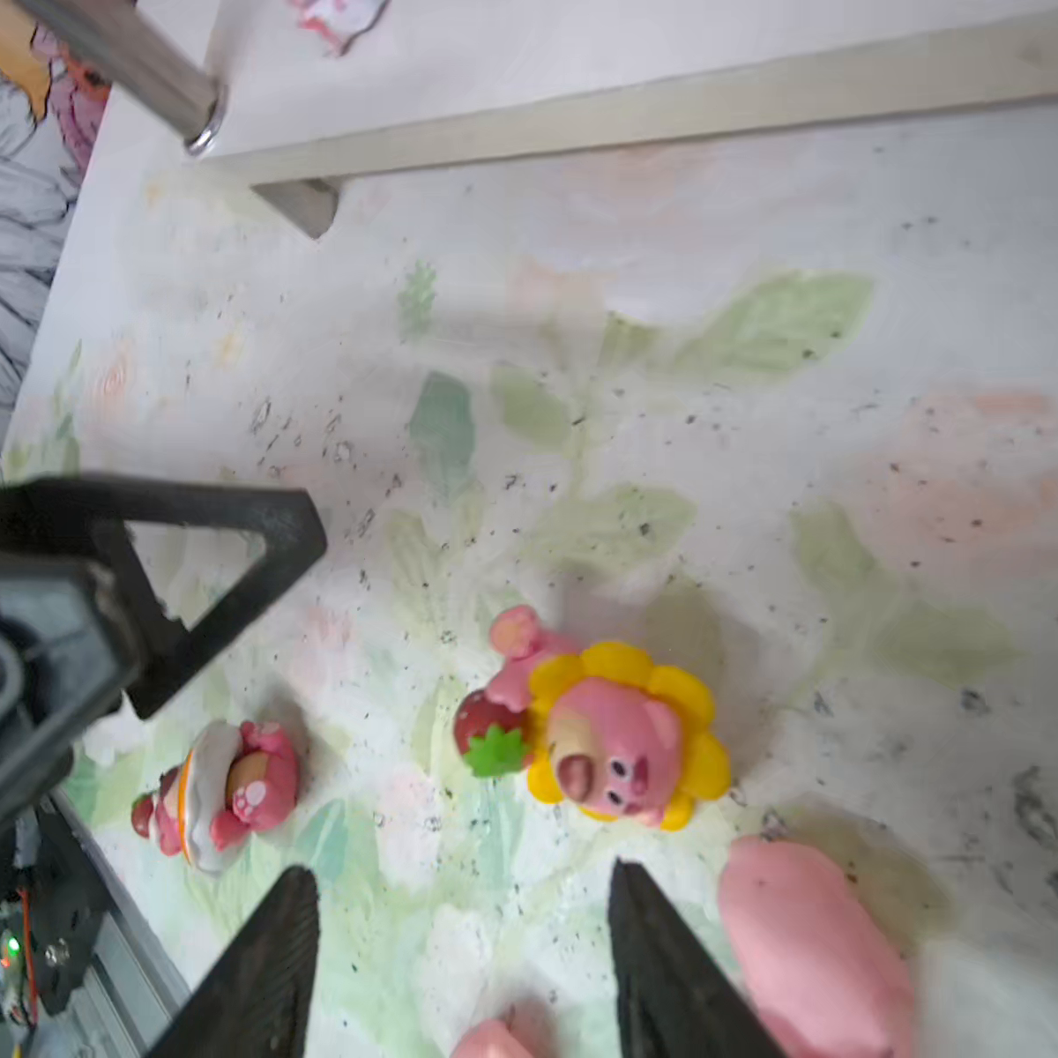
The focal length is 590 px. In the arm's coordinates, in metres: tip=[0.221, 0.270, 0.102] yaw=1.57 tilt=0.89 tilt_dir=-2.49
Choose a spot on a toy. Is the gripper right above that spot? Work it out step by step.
Toy: at (627, 755)
Going straight down, the gripper lands at: (602, 829)
Error right in the picture ≈ 0.008 m
Error up in the picture ≈ 0.016 m
Picture right, in the arm's axes = (cos(yaw), sin(yaw)) = (cos(1.57), sin(1.57)) = (0.001, 1.000)
Picture up, in the arm's axes = (-sin(yaw), cos(yaw)) = (-1.000, 0.001)
Move = error right × picture right + error up × picture up = 0.008 × (0.001, 1.000) + 0.016 × (-1.000, 0.001) = (-0.016, 0.008) m
Goal = tip + move = (0.221, 0.270) + (-0.016, 0.008) = (0.205, 0.278) m
Distance to move = √((-0.016)² + 0.008²) = 0.018 m
Lined up (within 0.02 m)? 0.018 < 0.02, so yes
